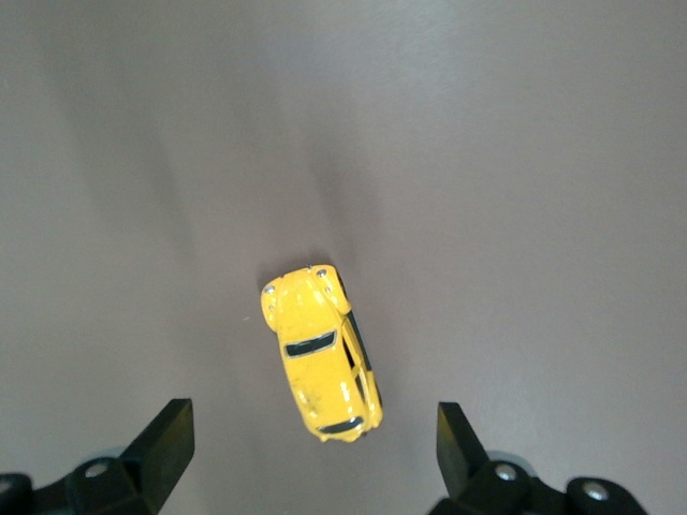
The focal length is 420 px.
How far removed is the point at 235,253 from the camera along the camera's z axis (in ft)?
0.806

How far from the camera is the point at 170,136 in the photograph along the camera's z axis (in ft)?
0.780

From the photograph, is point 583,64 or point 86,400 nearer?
point 583,64

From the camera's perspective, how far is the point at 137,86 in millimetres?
235

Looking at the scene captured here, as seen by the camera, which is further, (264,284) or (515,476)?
(264,284)

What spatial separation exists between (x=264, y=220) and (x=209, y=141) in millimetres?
55

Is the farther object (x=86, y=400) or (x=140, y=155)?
(x=86, y=400)

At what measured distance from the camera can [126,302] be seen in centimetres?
25.4

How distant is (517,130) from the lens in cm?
22.6

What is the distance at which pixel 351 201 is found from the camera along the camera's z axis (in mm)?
237

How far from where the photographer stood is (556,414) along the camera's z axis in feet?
0.814

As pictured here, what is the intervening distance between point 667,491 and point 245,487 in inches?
10.27

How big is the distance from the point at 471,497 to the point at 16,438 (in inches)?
12.19

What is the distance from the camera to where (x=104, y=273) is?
0.826 ft

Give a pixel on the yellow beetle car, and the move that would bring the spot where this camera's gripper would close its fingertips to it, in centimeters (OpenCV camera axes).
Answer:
(320, 350), offset (-0.3, -1.2, 5.2)

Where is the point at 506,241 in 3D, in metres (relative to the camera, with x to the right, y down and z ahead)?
(0.091, -0.010, 0.235)

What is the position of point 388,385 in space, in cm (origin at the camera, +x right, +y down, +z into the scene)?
(2.5, 7.7, 25.2)

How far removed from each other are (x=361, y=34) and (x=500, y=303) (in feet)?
0.555
